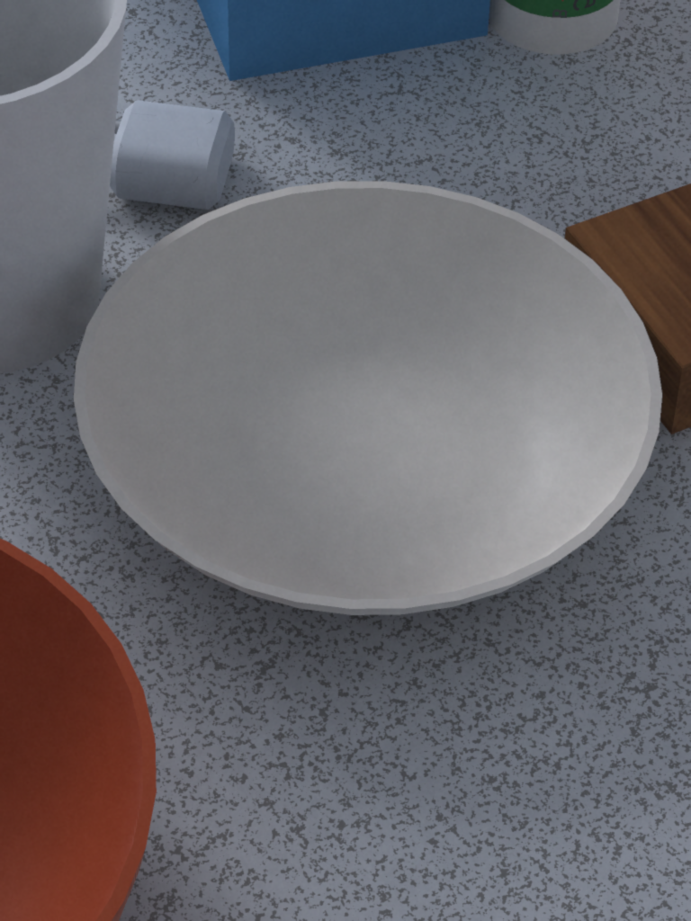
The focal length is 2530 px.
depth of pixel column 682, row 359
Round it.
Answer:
69 centimeters
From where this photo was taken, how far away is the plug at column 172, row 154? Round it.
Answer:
75 centimeters
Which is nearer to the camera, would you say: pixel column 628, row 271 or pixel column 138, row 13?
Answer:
Pixel column 628, row 271
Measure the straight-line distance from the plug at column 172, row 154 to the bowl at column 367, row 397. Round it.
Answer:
10 centimeters
